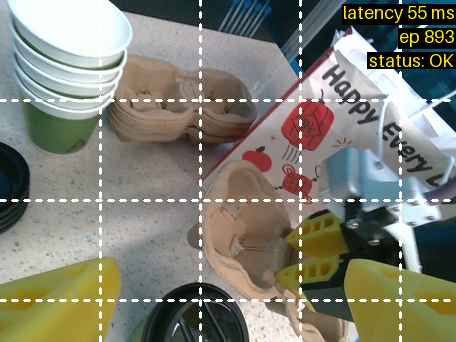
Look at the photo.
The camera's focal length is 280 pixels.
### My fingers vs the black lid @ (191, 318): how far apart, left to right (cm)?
3.0 cm left

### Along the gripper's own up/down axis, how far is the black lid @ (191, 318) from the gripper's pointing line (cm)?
12.1 cm down

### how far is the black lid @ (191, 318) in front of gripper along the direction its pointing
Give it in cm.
6.7 cm

